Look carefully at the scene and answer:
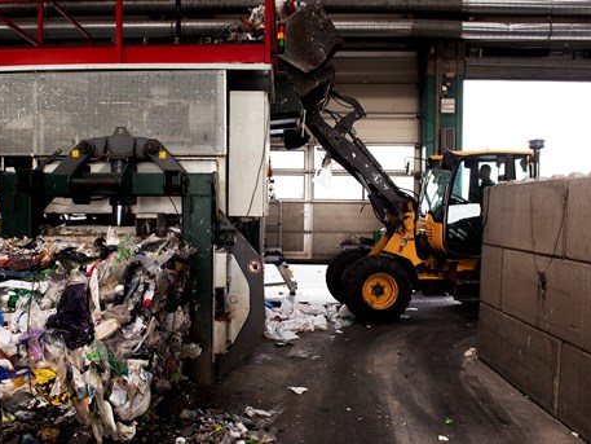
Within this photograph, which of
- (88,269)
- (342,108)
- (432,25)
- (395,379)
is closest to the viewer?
(88,269)

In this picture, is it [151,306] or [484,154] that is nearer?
[151,306]

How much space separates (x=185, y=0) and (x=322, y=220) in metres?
5.90

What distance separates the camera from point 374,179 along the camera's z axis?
7797mm

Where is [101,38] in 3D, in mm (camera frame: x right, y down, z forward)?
(-3895, -3687, 9986)

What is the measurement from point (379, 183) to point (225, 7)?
4.55 m

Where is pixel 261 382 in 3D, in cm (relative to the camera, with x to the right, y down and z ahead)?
(-31, 147, 464)

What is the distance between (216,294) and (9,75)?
97.0 inches

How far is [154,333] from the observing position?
274cm

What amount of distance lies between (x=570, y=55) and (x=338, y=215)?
253 inches

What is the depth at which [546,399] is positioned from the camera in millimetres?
4077

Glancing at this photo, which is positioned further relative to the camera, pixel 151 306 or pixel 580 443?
pixel 580 443

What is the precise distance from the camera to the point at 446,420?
3915 mm

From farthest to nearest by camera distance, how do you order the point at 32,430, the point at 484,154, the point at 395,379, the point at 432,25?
the point at 432,25
the point at 484,154
the point at 395,379
the point at 32,430

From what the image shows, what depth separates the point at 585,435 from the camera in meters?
3.56

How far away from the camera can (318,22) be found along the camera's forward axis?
6.48m

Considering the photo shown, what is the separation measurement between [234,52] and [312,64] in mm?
2653

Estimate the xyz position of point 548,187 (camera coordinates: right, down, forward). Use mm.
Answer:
(2007, -277, 4173)

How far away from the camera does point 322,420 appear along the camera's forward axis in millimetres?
3850

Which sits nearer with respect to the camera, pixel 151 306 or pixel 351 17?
pixel 151 306

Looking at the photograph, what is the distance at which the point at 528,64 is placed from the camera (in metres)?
11.9

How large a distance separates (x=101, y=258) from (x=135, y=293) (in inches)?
19.4

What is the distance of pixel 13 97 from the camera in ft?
13.2
